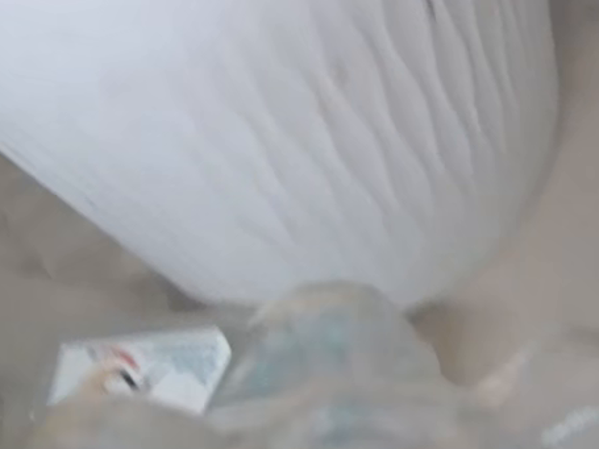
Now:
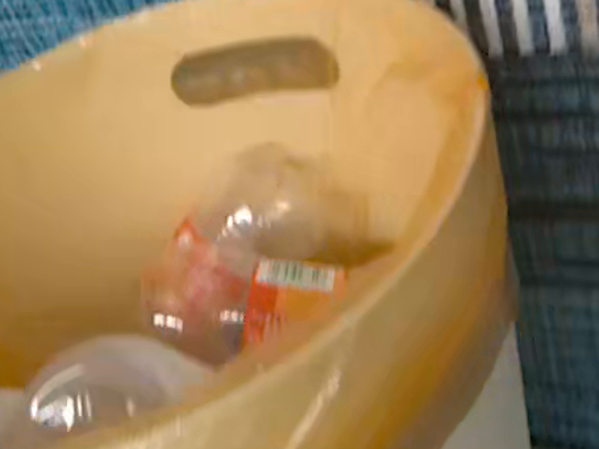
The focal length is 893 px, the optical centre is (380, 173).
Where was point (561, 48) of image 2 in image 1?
out of view
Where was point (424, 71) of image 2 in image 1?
out of view
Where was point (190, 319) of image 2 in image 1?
out of view
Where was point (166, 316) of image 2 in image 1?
out of view
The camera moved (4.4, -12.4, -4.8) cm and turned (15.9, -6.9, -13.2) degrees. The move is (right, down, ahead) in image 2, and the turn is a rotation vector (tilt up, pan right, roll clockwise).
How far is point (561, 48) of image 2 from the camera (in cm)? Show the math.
Same point in image 1: out of view, so can't triangulate
Depth by eye ≈ 41.0 cm
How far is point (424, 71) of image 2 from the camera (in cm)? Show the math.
Same point in image 1: out of view, so can't triangulate
Depth by eye ≈ 36.2 cm
